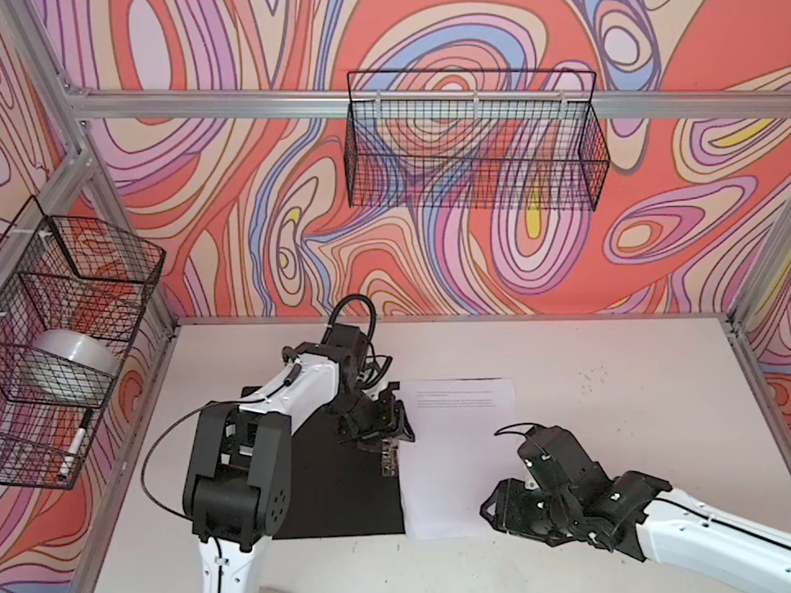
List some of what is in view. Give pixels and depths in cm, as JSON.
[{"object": "silver tape roll in basket", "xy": [77, 348], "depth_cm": 75.8}]
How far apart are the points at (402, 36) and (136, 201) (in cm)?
53.9
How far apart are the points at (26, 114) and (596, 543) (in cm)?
95.2
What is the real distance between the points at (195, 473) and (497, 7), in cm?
75.9
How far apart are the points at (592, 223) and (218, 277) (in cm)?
73.5
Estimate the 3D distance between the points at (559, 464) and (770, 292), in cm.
80.5
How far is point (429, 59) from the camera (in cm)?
90.1
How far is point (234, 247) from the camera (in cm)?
114.5
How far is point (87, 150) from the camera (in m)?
0.947
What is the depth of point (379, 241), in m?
1.141
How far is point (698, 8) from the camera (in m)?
0.854
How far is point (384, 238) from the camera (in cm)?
114.0
